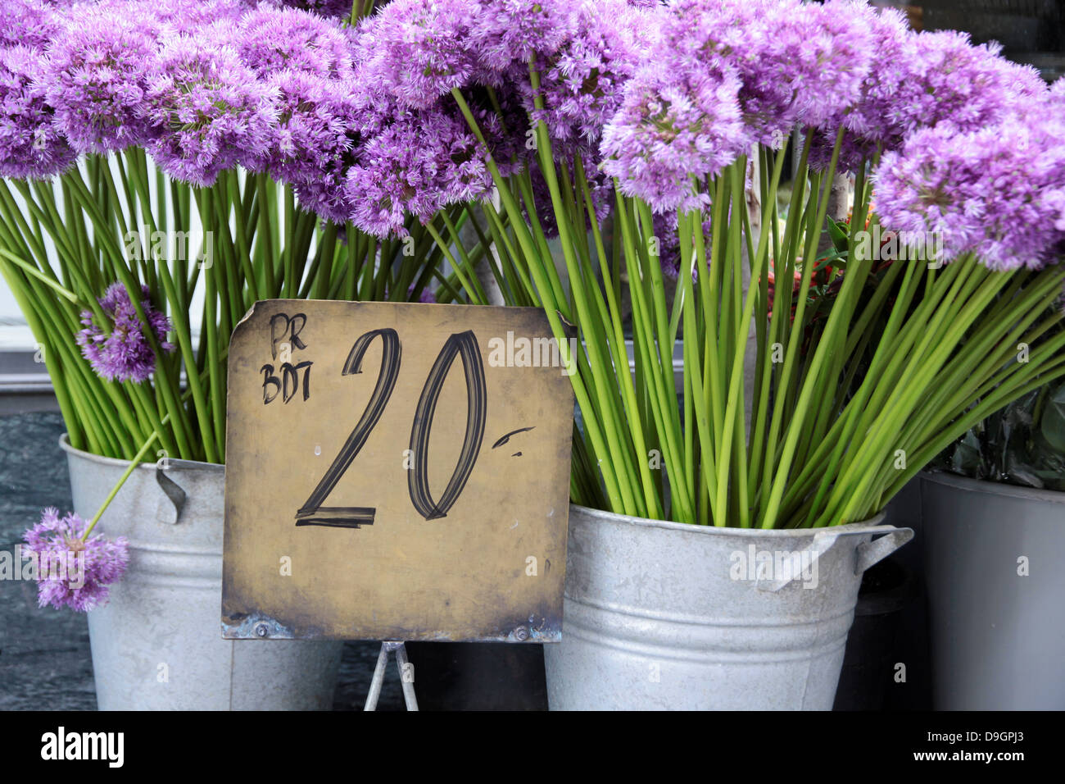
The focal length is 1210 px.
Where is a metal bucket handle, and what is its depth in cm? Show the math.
Position in the image: (862, 550)
Opposite edges: (759, 584), (913, 531)
Size in the image = √((913 - 759)² + (584 - 531)²) = 163 px
Actual size ≈ 12.1 cm
Depth = focal length · actual size / size in the image = 1210 · 12.1 / 163 = 89.8 cm
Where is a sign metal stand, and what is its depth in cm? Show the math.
Position in the image: (380, 675)
Opposite edges: (376, 709), (394, 640)
Size in the image = √((394 - 376)² + (709 - 640)²) = 71 px
Actual size ≈ 5.6 cm
Depth = focal length · actual size / size in the image = 1210 · 5.6 / 71 = 95.4 cm
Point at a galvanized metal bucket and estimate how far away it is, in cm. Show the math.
Position in the image: (707, 613)
Opposite edges: (544, 645), (908, 540)
Size in the image = √((908 - 544)² + (645 - 540)²) = 379 px
Actual size ≈ 28.0 cm
Depth = focal length · actual size / size in the image = 1210 · 28.0 / 379 = 89.4 cm
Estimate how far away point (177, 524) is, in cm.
100.6
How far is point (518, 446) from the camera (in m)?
0.931
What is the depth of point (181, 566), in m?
1.012
